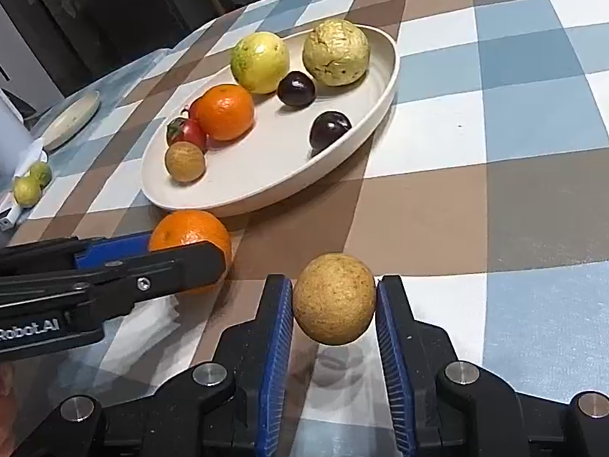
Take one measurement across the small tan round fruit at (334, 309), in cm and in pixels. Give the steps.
Actual size ~ 2.7 cm
Endpoints: (334, 253), (334, 346)
Size in the image = 346 - 253 = 93 px
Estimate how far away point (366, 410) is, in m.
0.142
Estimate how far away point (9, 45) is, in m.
2.406
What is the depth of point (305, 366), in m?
0.165
